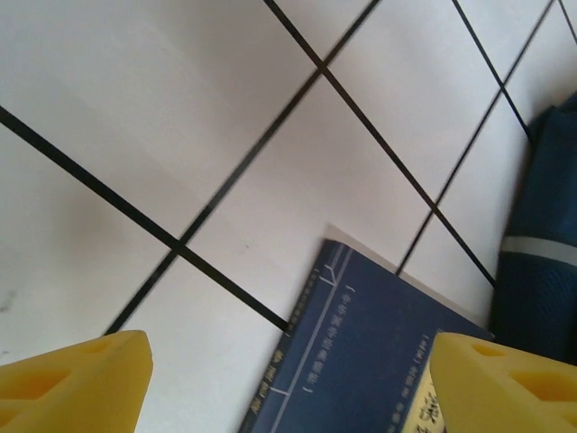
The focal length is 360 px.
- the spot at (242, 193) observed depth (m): 0.14
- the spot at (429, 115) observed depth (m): 0.19
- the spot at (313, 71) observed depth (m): 0.16
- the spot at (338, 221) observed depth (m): 0.17
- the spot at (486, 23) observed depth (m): 0.22
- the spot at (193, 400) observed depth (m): 0.14
